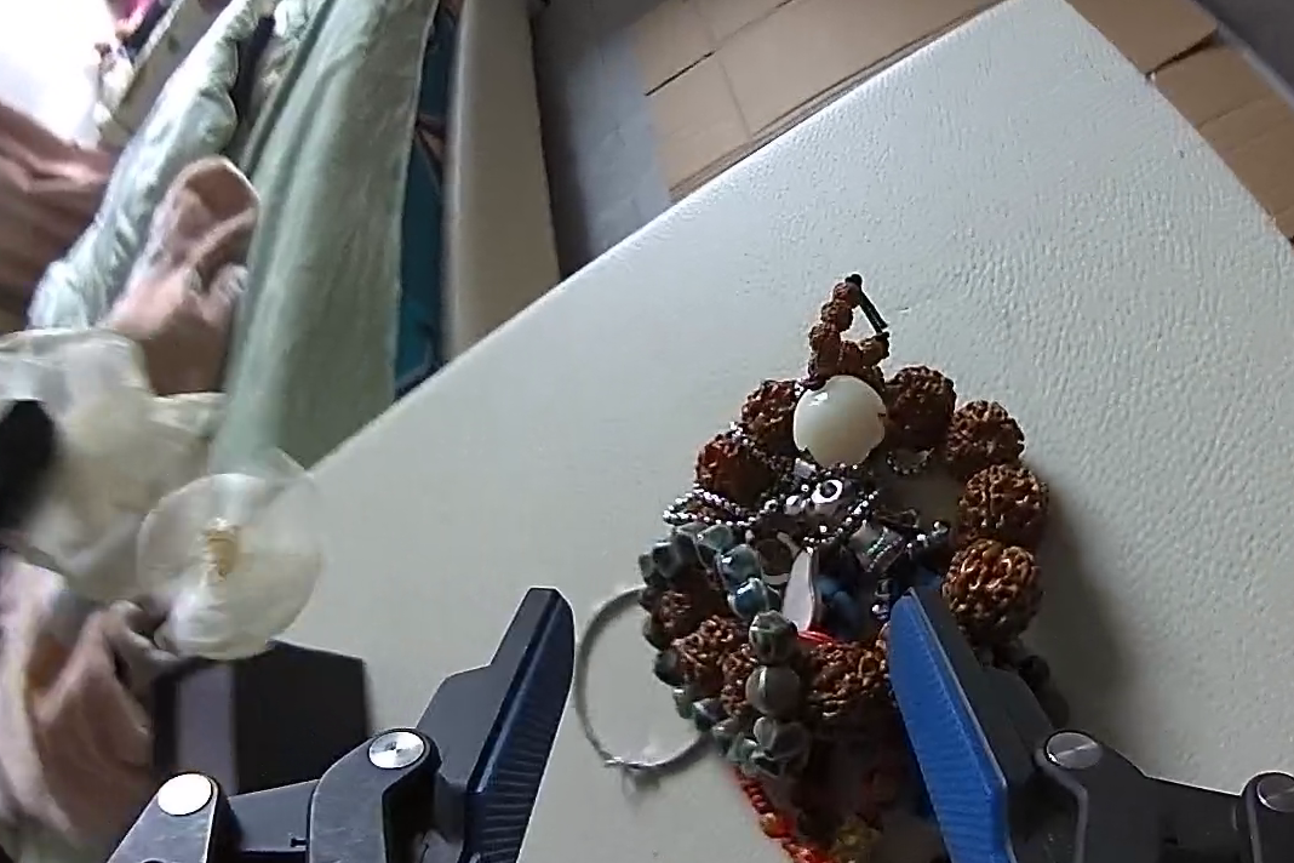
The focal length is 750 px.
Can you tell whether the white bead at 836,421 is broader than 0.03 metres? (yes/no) No
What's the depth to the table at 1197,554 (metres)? 0.128 metres
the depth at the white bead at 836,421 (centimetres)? 15.4 centimetres
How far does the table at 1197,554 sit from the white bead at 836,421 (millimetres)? 82 millimetres
